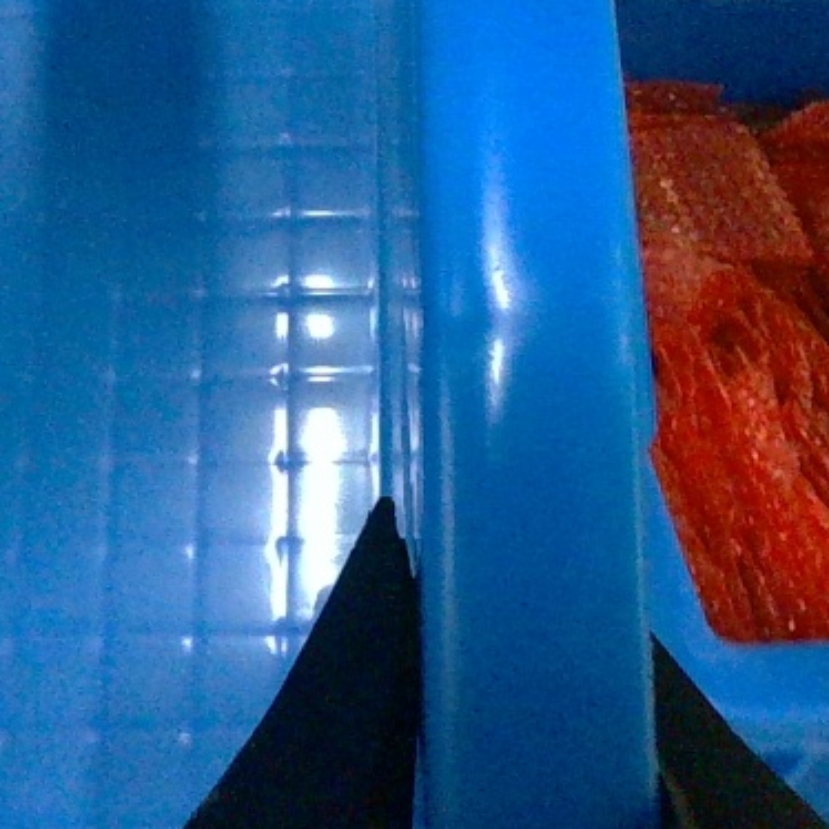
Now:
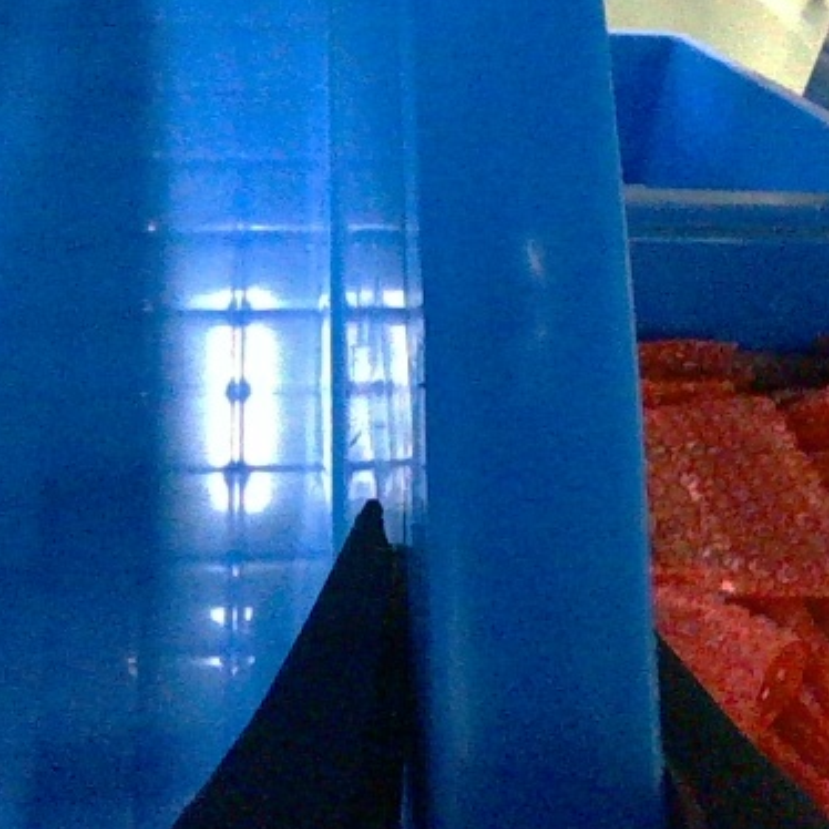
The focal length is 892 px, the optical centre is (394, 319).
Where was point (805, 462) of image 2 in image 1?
[766, 168]
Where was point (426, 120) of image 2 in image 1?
moved
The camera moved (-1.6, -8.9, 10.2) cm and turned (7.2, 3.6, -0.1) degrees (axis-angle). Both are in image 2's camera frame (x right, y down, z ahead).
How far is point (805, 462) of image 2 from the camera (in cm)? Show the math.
Same point in image 1: (766, 168)
Lens distortion: small
Without the rotation = (766, 168) rotated by (-7.2, -3.6, 0.1) degrees = (698, 284)
Parallax in y = 284 - 462 = -178 px
Pixels from centre = 284 - 319 = -35 px
Depth = (focal length * move down - pixels from centre * move ahead) / parallax = (892 * (-8.9) - (-35) * 10.2) / (-178) = (-7938.8 - (-357)) / (-178) = -7581.8 / (-178) = 42.6 cm
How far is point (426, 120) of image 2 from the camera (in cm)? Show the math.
Same point in image 1: it moved, so can't triangulate
Depth ~ 7.1 cm
